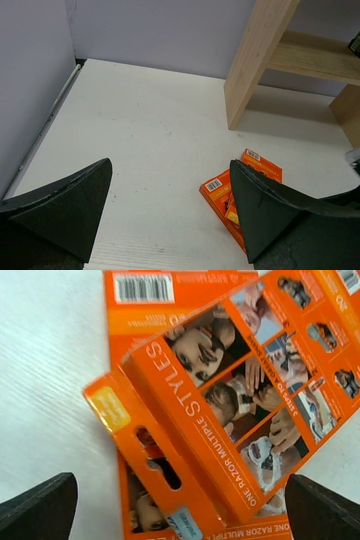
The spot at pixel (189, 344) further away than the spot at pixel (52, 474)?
No.
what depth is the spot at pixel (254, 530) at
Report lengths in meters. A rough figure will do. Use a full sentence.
The image puts the spot at pixel (254, 530) at a depth of 0.21 meters.
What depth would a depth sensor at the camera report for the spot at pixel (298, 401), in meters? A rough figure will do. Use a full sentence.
The distance from the camera to the spot at pixel (298, 401) is 0.20 meters.
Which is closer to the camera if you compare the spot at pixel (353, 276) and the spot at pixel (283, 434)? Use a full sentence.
Of the spot at pixel (353, 276) and the spot at pixel (283, 434), the shallower in depth is the spot at pixel (283, 434).
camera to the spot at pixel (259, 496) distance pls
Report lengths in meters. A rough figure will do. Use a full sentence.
In this image, the depth of the spot at pixel (259, 496) is roughly 0.18 meters.
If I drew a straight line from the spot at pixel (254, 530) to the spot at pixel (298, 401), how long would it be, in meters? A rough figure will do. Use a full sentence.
Going straight from the spot at pixel (254, 530) to the spot at pixel (298, 401) covers 0.08 meters.
